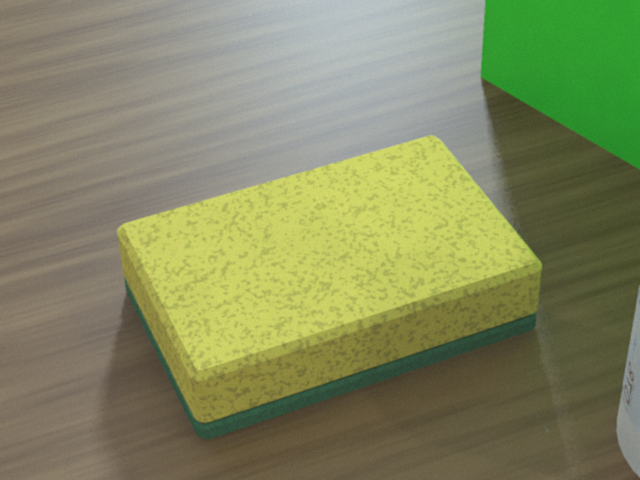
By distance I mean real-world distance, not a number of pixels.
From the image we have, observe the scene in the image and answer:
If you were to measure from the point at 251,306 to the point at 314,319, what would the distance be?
18mm

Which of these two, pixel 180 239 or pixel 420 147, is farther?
pixel 420 147

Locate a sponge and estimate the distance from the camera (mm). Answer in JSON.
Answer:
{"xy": [325, 283], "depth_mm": 414}

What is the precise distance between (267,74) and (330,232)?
0.405ft

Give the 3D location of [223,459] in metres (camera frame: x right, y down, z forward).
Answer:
(-0.026, 0.060, 0.401)

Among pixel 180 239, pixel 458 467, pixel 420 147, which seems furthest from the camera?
pixel 420 147

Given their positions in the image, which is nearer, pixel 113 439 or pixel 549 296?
pixel 113 439

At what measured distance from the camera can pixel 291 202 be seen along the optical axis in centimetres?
44.1

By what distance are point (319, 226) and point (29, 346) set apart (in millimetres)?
93

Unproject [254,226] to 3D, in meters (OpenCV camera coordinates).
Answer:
(-0.019, -0.004, 0.433)

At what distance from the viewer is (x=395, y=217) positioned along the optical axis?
43.5 centimetres

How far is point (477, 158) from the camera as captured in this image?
0.497 metres

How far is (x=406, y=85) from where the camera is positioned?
1.738 feet

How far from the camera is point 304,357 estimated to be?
0.400 meters

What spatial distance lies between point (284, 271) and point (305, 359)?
3.0cm

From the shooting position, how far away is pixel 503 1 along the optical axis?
50.5cm

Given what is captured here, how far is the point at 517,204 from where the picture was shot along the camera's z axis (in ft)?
1.572

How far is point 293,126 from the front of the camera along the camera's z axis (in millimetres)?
513
